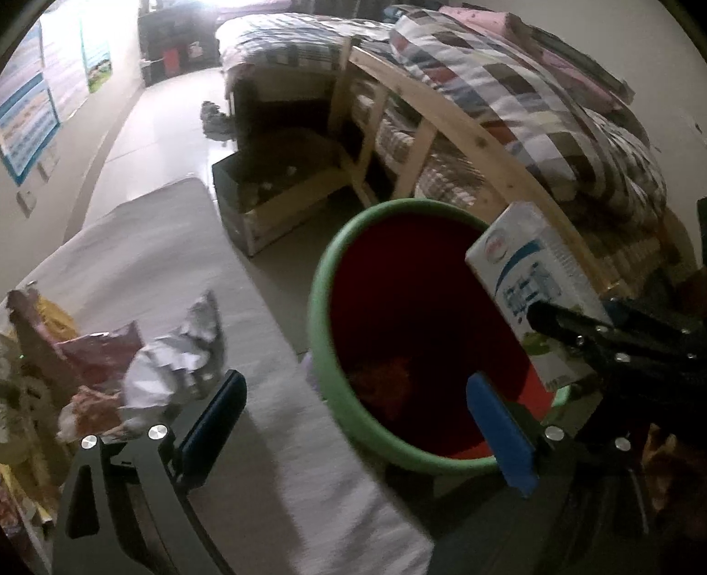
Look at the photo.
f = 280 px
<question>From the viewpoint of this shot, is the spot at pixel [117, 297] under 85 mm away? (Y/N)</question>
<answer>N</answer>
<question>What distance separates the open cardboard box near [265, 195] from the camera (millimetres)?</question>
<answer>approx. 657 mm</answer>
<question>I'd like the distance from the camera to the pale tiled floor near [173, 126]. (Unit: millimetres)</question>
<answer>approx. 1081 mm</answer>
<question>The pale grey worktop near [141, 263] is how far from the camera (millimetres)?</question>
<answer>approx. 209 mm</answer>
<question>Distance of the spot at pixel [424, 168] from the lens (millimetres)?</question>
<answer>approx. 433 mm</answer>
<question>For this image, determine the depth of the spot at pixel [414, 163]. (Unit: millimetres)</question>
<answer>approx. 449 mm</answer>
